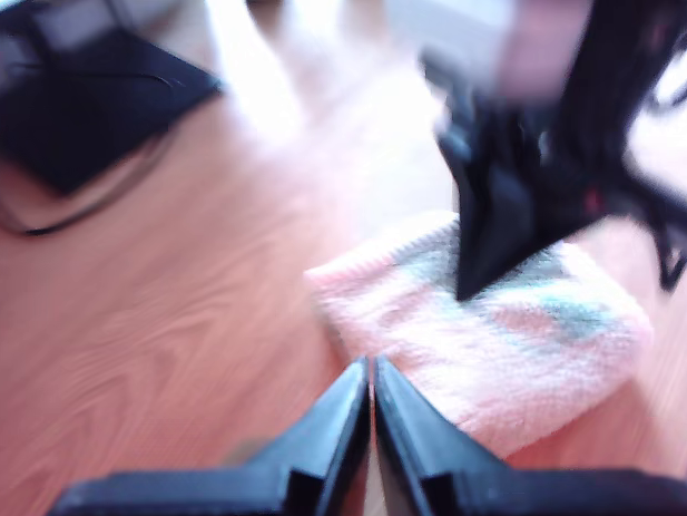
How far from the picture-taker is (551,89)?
18.0cm

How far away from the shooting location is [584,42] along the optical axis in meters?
0.171

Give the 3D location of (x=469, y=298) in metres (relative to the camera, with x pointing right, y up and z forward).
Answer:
(0.064, -0.020, 0.253)

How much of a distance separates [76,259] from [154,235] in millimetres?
56

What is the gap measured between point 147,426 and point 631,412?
0.882 feet

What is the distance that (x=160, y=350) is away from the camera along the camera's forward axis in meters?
0.319

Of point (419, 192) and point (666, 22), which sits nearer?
point (666, 22)

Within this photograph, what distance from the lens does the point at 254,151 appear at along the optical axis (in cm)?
42.4

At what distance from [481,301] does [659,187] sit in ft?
0.425

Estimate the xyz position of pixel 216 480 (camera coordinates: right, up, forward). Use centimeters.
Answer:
(-1.4, -2.5, 5.7)

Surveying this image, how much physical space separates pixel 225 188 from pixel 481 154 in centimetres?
23.7

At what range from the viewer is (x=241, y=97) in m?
0.471

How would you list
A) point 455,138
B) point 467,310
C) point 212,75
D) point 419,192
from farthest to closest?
point 212,75, point 419,192, point 467,310, point 455,138

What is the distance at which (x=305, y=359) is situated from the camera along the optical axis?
30.6 cm

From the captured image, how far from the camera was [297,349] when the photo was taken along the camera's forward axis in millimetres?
310

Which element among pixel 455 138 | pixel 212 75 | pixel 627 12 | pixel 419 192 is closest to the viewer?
pixel 627 12

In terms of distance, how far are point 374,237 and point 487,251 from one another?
0.432 feet

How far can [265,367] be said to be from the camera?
0.305 meters

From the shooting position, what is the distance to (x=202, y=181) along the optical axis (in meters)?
0.408

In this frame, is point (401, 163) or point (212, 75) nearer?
point (401, 163)

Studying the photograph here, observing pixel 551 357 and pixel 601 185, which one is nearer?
pixel 601 185

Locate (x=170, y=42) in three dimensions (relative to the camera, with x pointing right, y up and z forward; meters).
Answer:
(-0.181, 0.226, 0.538)
